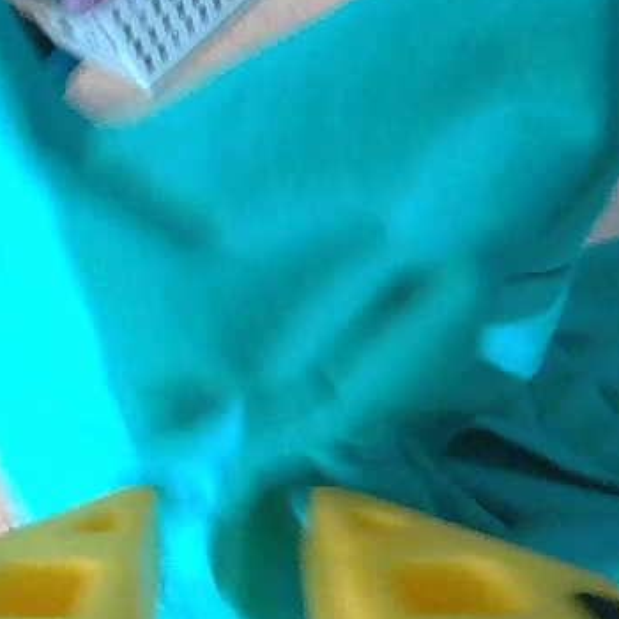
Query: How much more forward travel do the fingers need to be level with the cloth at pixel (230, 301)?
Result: Around 1.3 cm forward.
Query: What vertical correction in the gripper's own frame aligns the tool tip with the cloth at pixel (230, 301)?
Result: Go 2.7 cm up.
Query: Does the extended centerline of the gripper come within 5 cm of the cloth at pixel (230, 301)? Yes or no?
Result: yes
